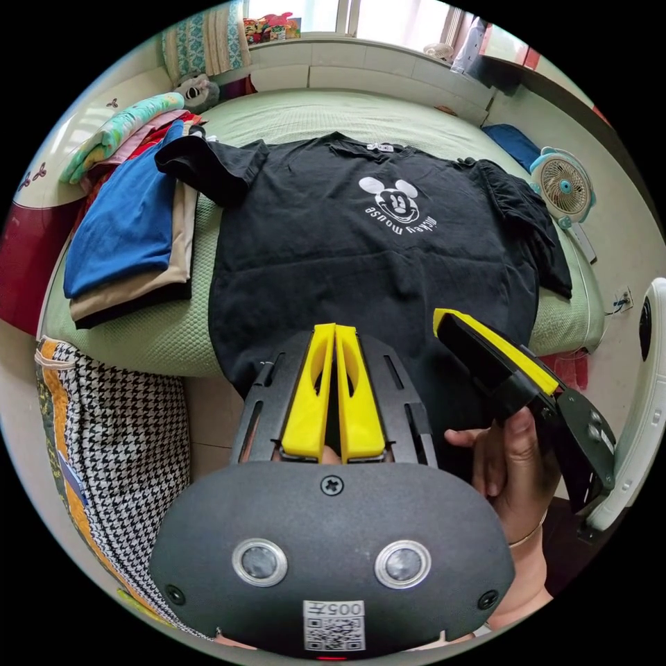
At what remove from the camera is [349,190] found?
246 mm

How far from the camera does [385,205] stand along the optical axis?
0.798 ft

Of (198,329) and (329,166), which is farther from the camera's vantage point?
(329,166)

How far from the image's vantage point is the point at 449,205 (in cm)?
25.4

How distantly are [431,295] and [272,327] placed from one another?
183 millimetres

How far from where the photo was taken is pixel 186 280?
186 mm

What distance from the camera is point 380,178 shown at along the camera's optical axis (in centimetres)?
25.8

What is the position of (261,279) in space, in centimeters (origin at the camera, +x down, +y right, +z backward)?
(-6.6, -8.7, -20.7)

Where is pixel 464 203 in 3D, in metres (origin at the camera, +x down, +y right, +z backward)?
(-0.243, 0.231, -0.257)

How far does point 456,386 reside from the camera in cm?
18.2

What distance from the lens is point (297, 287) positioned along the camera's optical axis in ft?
0.68

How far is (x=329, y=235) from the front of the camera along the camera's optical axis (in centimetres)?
22.2

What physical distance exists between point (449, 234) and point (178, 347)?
0.41 metres

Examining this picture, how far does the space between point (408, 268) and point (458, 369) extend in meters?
0.13

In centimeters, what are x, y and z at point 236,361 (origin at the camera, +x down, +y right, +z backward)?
(2.5, -10.8, -19.2)

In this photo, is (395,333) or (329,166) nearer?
(395,333)

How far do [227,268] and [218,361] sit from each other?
0.11 metres

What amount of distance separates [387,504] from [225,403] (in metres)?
0.67

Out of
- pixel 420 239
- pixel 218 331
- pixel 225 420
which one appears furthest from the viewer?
pixel 225 420

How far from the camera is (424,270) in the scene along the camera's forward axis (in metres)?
0.21

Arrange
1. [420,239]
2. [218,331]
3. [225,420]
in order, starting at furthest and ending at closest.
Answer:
[225,420], [420,239], [218,331]

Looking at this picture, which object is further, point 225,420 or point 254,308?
point 225,420

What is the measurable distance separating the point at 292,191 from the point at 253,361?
0.811 feet
